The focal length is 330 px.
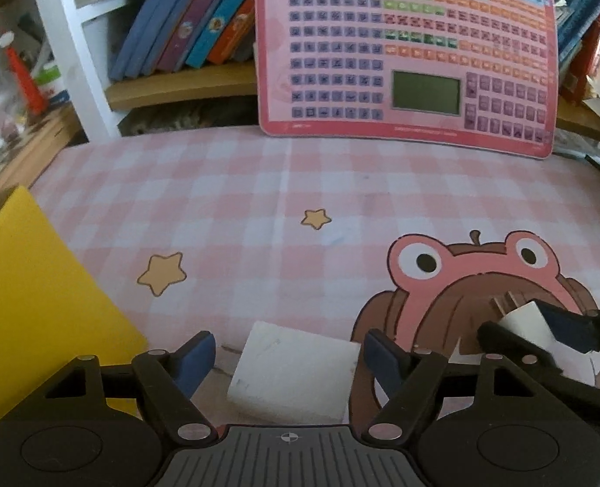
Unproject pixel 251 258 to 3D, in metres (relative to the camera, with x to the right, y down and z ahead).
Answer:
(-0.031, 0.010, 0.206)

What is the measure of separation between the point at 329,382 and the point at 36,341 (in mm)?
112

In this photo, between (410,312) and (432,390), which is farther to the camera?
(410,312)

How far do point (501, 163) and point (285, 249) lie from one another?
23.1cm

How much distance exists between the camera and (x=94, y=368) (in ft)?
0.253

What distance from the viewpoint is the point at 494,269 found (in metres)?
0.192

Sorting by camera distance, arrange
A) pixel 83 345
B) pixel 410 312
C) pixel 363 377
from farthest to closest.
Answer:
pixel 410 312 > pixel 363 377 > pixel 83 345

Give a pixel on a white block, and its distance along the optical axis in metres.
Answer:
(294, 375), 0.123 metres

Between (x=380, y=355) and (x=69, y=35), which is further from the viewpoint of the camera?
(x=69, y=35)

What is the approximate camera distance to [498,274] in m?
0.188

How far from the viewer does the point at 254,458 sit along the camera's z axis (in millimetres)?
51

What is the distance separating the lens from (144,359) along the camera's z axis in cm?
8.8

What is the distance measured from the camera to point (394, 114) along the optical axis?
280 millimetres

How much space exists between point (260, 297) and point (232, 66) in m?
0.299

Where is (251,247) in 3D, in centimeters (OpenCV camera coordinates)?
(-3.2, 0.2, 21.3)

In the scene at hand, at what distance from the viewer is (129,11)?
0.312m

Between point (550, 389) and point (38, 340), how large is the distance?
0.188m

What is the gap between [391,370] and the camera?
4.22 inches
